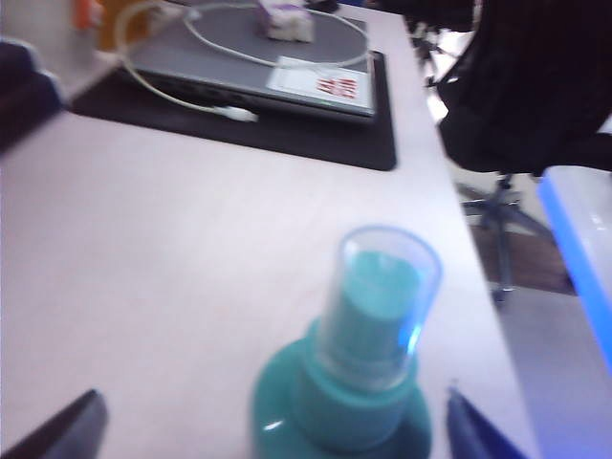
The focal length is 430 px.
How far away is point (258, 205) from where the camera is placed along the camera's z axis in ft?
0.913

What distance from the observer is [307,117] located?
37.4cm

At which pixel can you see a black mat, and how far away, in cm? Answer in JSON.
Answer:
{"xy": [316, 144], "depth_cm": 34.2}

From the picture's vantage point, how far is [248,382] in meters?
0.181

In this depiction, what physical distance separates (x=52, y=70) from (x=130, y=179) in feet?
0.552

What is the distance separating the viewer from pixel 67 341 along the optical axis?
0.187 metres

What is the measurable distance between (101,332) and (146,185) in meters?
0.115

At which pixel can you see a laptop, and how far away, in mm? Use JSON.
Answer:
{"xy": [248, 76], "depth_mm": 382}

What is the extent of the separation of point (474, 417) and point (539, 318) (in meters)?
1.324

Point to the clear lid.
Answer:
[383,306]

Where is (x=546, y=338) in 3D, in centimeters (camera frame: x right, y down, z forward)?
(63.2, 29.5, 118.8)

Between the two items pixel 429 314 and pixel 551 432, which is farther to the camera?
pixel 551 432

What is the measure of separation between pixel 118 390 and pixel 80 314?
4.7cm

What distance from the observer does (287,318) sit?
0.209 metres

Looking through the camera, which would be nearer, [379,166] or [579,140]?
[379,166]

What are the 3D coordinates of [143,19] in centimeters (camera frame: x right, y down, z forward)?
(-18.5, -22.9, 47.4)

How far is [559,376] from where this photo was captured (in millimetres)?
1099

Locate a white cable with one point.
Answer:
(178, 100)

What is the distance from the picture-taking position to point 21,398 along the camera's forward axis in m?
0.166

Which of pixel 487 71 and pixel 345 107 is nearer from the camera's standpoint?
pixel 345 107

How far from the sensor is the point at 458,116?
1130mm
